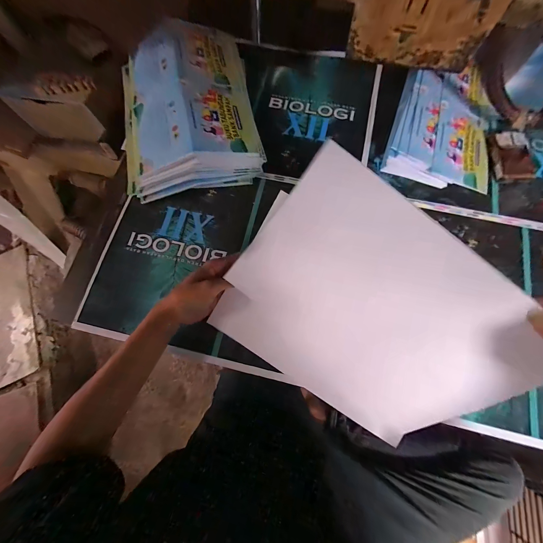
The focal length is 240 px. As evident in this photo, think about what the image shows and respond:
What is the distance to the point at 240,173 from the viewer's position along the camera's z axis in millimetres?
412

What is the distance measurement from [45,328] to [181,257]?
41.23 inches

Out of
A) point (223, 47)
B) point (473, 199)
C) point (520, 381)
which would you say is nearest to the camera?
point (520, 381)

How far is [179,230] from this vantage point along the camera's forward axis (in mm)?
400

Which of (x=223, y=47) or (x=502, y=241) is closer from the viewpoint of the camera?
(x=502, y=241)

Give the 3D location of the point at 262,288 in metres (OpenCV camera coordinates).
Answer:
(-0.013, 0.024, 0.337)

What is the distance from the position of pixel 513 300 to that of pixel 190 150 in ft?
1.42

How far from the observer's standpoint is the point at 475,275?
0.713 feet

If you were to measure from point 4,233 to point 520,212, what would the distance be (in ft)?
5.69

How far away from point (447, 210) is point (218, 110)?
0.42 m

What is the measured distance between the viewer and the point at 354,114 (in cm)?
45.9

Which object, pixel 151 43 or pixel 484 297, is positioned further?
pixel 151 43

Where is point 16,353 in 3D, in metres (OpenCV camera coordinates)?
(-1.028, 0.333, 0.966)

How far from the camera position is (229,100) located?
0.43 meters

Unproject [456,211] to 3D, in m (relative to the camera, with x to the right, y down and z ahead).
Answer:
(0.307, -0.100, 0.398)

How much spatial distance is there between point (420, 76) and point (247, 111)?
1.039ft

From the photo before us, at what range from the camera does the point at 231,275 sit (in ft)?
1.06

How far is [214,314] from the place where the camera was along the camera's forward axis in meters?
0.34

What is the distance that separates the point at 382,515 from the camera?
392 mm

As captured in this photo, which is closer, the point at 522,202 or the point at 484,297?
the point at 484,297

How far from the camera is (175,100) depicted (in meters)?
0.41

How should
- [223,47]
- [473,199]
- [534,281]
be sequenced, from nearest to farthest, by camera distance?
[534,281]
[473,199]
[223,47]

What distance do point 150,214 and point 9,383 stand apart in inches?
42.43
